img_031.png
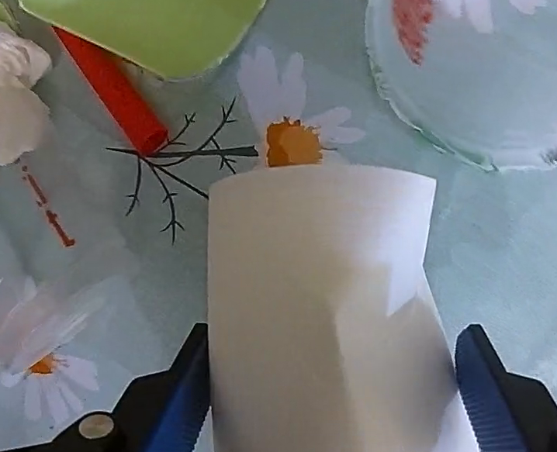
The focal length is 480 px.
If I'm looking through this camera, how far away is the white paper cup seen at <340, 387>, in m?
0.091m
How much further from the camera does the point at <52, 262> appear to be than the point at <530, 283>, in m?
0.037m
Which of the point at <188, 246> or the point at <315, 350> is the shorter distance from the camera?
the point at <315, 350>
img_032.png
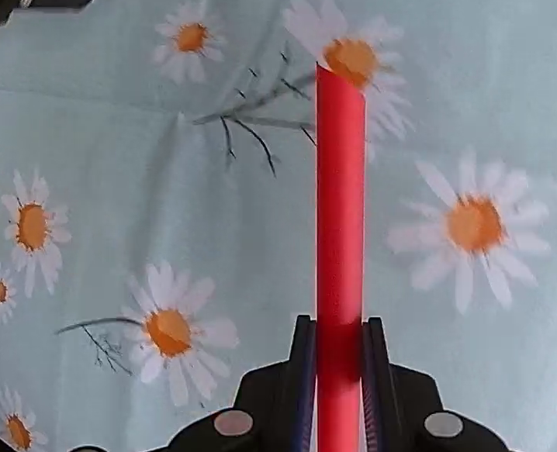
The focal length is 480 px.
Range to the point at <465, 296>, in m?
0.153m
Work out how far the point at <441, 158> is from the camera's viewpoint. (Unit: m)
0.156m
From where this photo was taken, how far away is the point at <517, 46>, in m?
0.145m
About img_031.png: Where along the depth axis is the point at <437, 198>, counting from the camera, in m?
0.143m
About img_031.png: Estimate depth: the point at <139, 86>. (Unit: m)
0.165m
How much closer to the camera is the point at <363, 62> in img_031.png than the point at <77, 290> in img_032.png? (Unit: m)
0.073m
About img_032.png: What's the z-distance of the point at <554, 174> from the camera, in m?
0.141m
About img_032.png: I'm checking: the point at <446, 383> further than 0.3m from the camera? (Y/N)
N
